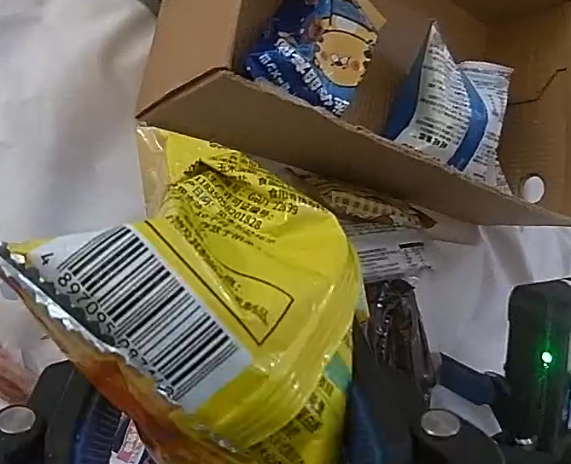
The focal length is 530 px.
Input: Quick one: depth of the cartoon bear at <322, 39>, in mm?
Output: about 277 mm
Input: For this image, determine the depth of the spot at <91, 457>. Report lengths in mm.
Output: about 80 mm
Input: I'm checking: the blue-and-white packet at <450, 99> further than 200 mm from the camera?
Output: yep
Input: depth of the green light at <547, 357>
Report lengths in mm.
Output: about 163 mm
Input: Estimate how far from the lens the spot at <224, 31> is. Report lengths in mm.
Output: about 165 mm
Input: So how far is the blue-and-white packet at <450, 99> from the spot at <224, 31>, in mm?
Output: about 182 mm
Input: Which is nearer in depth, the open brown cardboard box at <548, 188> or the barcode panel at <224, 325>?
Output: the barcode panel
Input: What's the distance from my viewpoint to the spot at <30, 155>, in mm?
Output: about 208 mm
